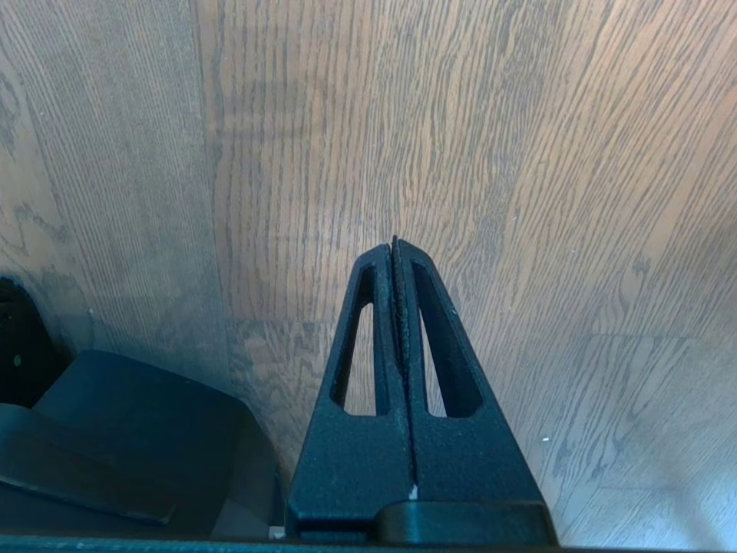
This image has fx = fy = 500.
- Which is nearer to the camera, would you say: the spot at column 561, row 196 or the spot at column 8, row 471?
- the spot at column 8, row 471
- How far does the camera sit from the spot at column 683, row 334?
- about 53.3 cm
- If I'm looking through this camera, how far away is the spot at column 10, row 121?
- about 36.4 cm
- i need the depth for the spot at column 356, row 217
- about 42.9 cm
